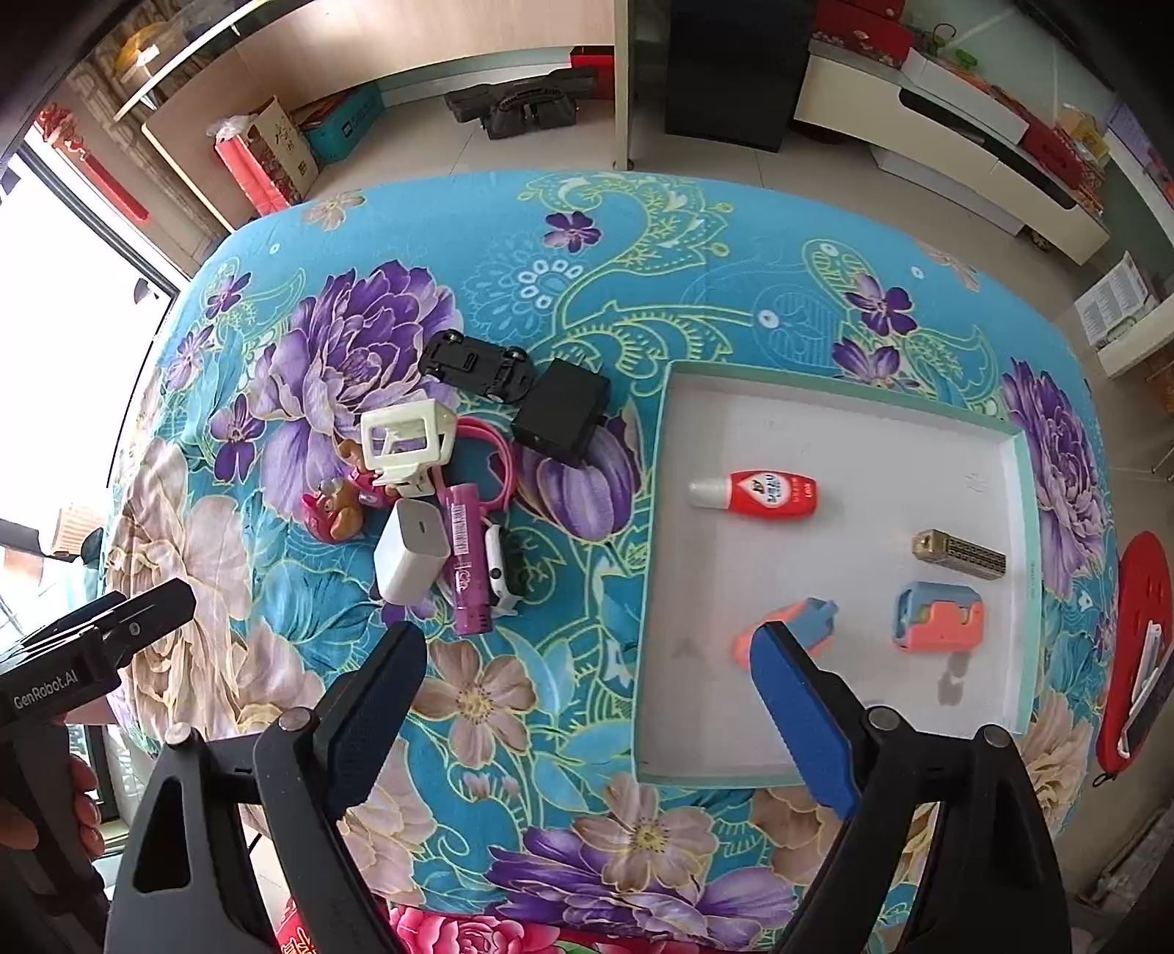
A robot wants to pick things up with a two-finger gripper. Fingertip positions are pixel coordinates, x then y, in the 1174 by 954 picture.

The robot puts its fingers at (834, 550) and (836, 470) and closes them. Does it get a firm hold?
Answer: No

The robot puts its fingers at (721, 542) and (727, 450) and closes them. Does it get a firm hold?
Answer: Yes

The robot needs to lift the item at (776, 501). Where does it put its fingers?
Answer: [[747, 536], [754, 454]]

